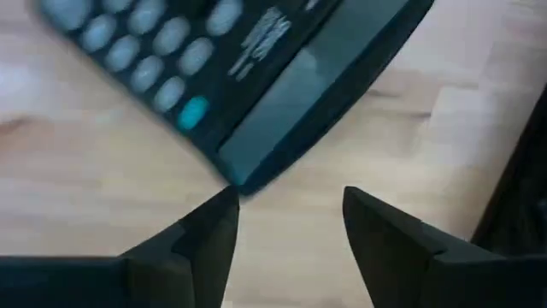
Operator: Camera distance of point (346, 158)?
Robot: about 171 mm
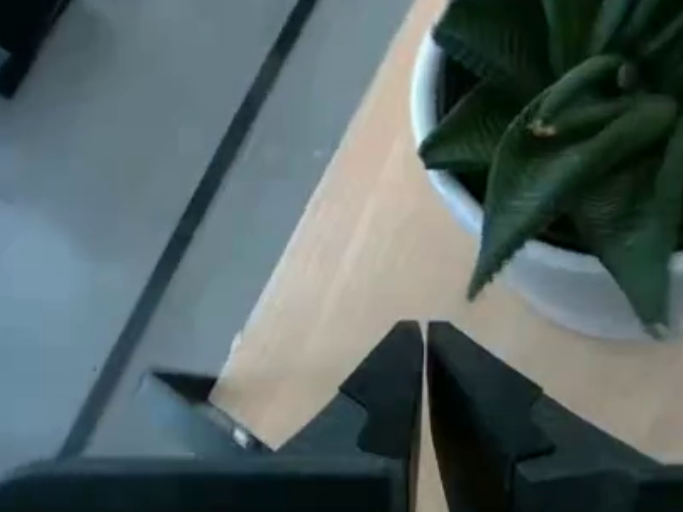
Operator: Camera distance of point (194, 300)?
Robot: about 1448 mm
